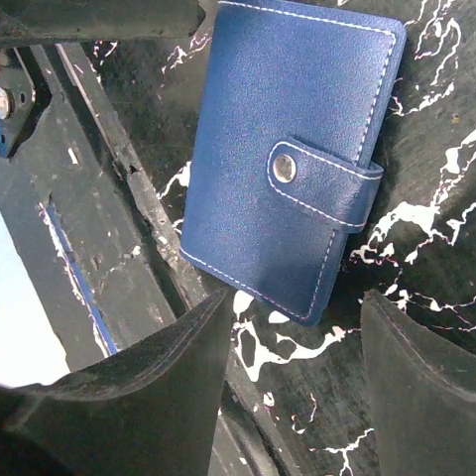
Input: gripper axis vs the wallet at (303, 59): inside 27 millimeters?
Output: No.
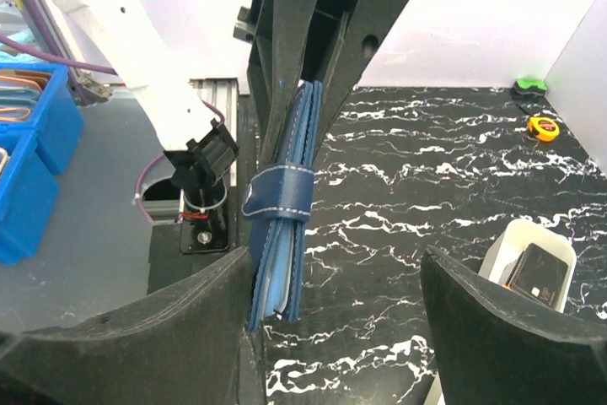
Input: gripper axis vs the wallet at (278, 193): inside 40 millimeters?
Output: Yes.
